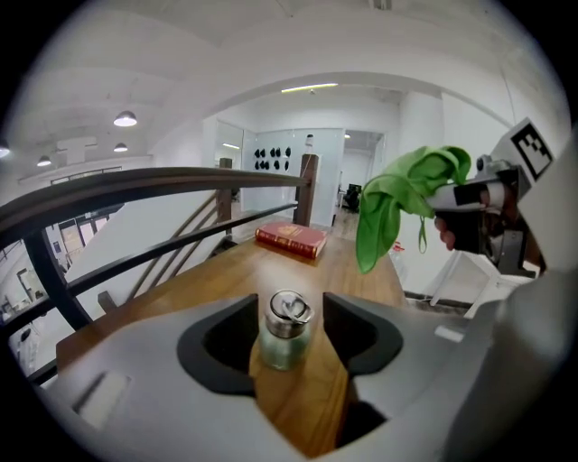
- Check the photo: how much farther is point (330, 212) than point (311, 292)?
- ~2.91 m
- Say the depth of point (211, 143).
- ~2.29 m
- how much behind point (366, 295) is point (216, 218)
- ~1.69 m
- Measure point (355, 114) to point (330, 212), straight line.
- ~2.37 m
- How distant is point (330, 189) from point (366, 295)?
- ~3.06 m
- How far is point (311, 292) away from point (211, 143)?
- ~3.24 m
